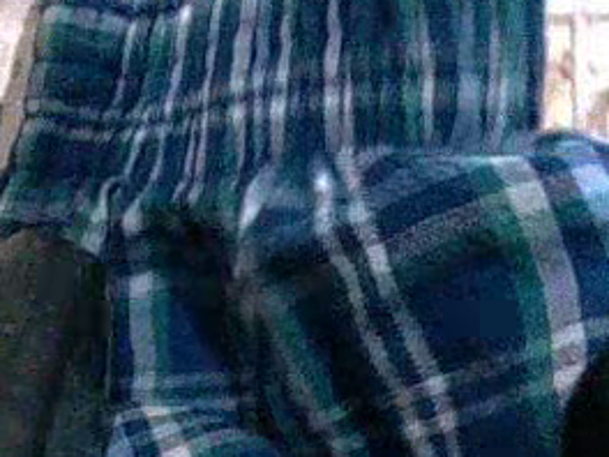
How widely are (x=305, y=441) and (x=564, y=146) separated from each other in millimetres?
31

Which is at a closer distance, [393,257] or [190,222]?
[393,257]

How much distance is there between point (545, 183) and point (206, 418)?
36 mm

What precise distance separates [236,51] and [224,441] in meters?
0.041

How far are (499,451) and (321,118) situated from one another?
3.4cm

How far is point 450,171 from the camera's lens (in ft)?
0.238

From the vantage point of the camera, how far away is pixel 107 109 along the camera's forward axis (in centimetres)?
11.6

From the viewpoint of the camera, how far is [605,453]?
6.9 centimetres

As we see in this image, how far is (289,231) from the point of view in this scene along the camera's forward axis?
78 millimetres

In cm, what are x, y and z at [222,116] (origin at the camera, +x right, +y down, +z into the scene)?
(-0.9, -1.2, 9.8)

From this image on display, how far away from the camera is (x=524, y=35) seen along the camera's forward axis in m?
0.089

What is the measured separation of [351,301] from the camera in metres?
0.073

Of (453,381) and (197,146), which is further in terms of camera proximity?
(197,146)

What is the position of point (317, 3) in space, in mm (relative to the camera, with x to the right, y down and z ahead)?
(1, -21, 90)

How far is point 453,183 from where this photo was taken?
0.071m

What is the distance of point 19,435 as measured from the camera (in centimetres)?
6.3

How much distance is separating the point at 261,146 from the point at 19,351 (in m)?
0.033

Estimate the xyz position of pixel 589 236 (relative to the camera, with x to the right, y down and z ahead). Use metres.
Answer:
(0.020, 0.001, 0.069)

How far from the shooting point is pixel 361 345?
7.3cm
